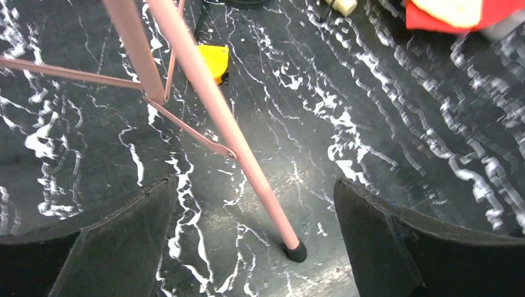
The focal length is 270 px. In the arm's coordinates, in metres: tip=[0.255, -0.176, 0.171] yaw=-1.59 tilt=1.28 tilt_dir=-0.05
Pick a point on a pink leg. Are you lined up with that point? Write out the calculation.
Pink leg: at (128, 15)
Spot straight below the gripper: (241, 223)
Gap right in the image ≈ -0.071 m
Gap up in the image ≈ 0.081 m
Image right, in the arm's axes = (cos(yaw), sin(yaw)) = (cos(-1.59), sin(-1.59)) = (-0.019, -1.000)
Image up, in the arm's axes = (-sin(yaw), cos(yaw)) = (1.000, -0.019)
Move = gap right × image right + gap up × image up = -0.071 × (-0.019, -1.000) + 0.081 × (1.000, -0.019) = (0.082, 0.069) m
New position = tip + move = (0.255, -0.176) + (0.082, 0.069) = (0.337, -0.107) m
Distance to move = √(0.082² + 0.069²) = 0.107 m
Lined up (within 0.02 m)? 0.107 ≥ 0.02, so no
